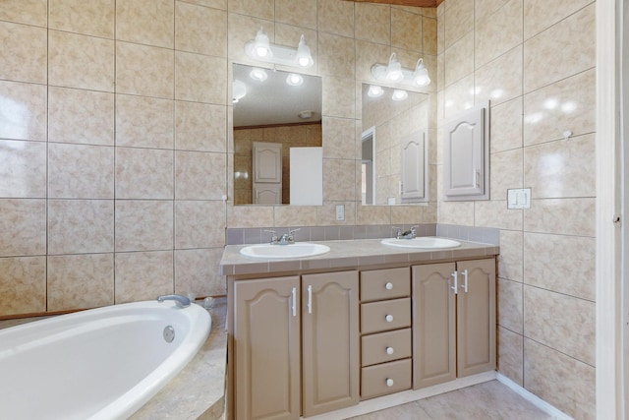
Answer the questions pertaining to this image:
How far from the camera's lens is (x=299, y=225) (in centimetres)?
191

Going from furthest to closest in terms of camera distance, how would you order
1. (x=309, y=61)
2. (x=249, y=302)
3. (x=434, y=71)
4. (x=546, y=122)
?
(x=434, y=71)
(x=309, y=61)
(x=546, y=122)
(x=249, y=302)

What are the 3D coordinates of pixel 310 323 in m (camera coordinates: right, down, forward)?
(-0.02, 0.55, 1.31)

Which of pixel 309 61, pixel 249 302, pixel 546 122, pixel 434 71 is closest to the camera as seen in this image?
pixel 249 302

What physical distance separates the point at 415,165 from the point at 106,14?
2248 millimetres

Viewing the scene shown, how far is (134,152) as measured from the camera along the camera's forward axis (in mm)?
1596

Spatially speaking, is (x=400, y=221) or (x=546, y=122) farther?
(x=400, y=221)

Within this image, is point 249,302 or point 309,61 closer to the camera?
point 249,302

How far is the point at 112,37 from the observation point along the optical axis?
156 cm

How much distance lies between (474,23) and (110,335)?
295 cm

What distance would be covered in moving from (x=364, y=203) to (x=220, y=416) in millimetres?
1541

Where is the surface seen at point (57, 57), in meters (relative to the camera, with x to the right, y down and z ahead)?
(-1.41, -0.83, 1.48)

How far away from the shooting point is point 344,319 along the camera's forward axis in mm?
1366

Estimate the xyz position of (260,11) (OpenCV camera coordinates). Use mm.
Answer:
(-362, -1342, 1825)

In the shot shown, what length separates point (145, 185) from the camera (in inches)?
63.7

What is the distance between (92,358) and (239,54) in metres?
1.91

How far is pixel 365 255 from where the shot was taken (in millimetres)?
1408

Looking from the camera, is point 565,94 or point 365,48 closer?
point 565,94

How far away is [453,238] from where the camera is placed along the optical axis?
6.75ft

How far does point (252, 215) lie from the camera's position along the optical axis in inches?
71.6

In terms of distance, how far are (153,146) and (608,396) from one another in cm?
260

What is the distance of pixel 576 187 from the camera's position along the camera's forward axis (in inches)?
51.4

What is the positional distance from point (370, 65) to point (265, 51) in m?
0.82
